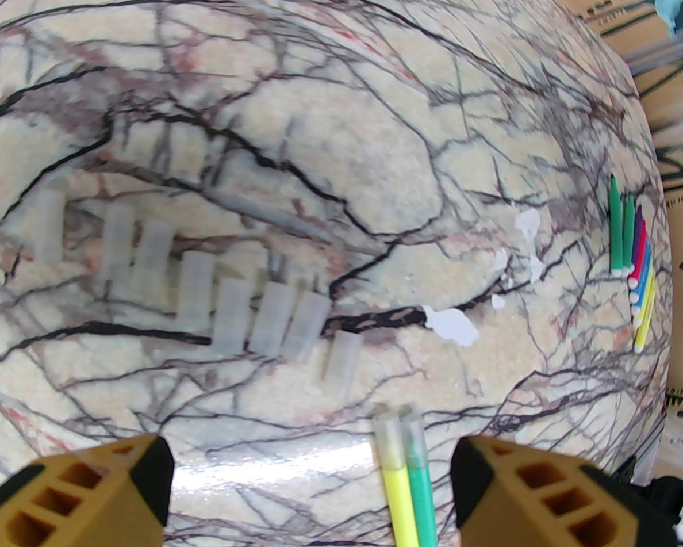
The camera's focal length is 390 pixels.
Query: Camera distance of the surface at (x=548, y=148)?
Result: 30.4 centimetres
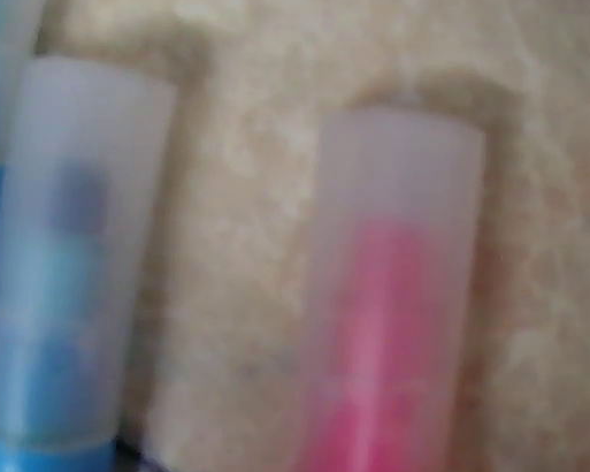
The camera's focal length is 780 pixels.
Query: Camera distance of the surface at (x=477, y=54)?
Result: 7.6 centimetres
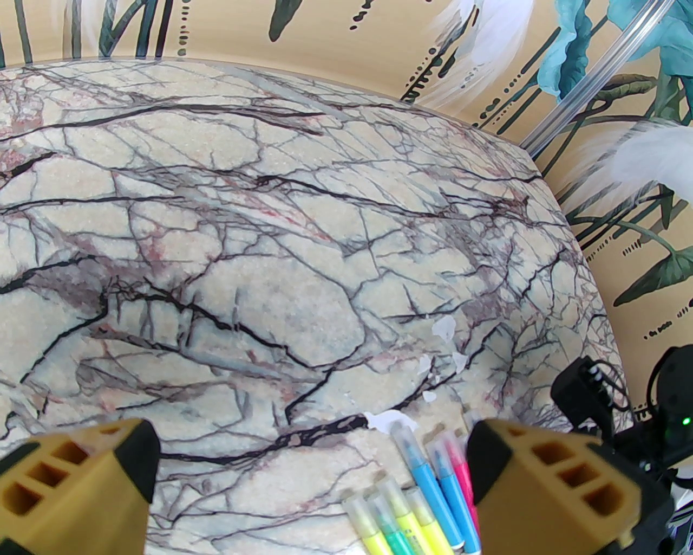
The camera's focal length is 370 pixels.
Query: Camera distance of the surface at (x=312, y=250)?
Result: 31.5 centimetres
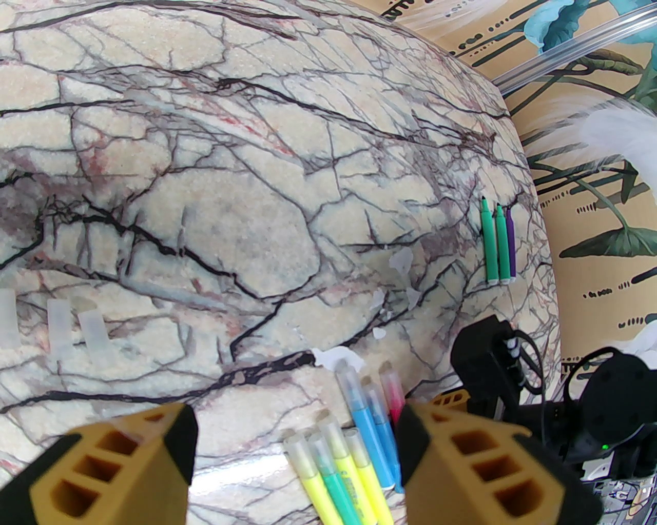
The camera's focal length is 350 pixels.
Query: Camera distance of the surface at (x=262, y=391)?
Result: 22.0 centimetres
